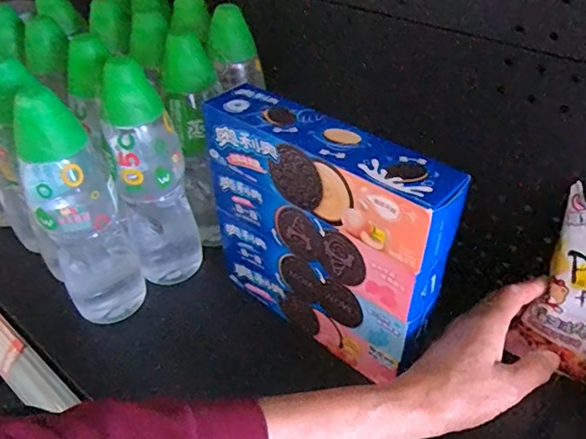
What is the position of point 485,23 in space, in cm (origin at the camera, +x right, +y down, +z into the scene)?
(15.2, -15.5, 39.1)

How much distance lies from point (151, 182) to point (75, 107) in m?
0.107

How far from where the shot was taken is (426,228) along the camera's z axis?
302mm

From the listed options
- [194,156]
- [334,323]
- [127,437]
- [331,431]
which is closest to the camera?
[127,437]

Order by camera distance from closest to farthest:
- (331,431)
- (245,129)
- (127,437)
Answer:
1. (127,437)
2. (331,431)
3. (245,129)

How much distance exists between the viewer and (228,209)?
1.500 ft

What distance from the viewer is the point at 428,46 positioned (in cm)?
42.7

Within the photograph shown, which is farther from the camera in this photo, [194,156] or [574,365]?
[194,156]

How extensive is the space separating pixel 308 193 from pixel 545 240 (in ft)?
0.771

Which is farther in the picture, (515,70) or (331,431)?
(515,70)

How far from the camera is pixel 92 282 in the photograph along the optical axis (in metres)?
0.528

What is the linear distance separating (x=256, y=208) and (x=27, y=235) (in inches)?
12.86

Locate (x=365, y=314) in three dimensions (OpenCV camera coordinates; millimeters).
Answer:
(58, 76, 399)

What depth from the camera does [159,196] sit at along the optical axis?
47.0 cm

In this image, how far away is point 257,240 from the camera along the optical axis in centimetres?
45.5

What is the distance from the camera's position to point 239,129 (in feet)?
1.262

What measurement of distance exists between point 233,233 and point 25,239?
0.287 meters

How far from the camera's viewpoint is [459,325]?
0.373 metres

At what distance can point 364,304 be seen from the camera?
39.2 centimetres

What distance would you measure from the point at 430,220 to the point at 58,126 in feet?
0.946

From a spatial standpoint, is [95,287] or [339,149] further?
[95,287]

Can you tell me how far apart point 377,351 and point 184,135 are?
272 millimetres

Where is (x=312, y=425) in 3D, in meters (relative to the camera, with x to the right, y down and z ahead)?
(0.013, 0.134, 0.322)
